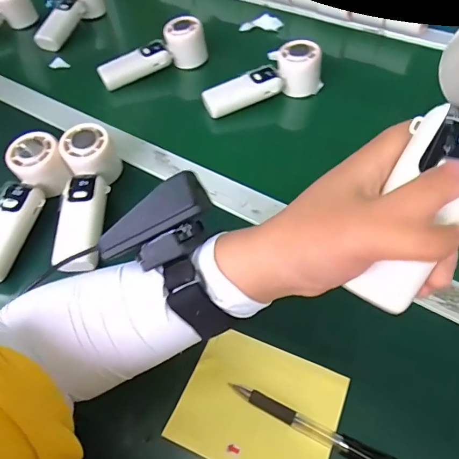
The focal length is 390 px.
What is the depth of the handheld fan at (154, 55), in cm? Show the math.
Edges: (97, 67), (205, 37)
Real size ≈ 16.6 cm
Size in pixels = √((205 - 97)² + (67 - 37)²) = 112 px
Depth = focal length × real size / size in pixels = 390 × 16.6 / 112 = 57.8 cm
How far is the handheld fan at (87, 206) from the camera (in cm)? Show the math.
Edges: (92, 123), (83, 272)
Real size ≈ 16.8 cm
Size in pixels = √((92 - 83)² + (272 - 123)²) = 149 px
Depth = focal length × real size / size in pixels = 390 × 16.8 / 149 = 44.0 cm
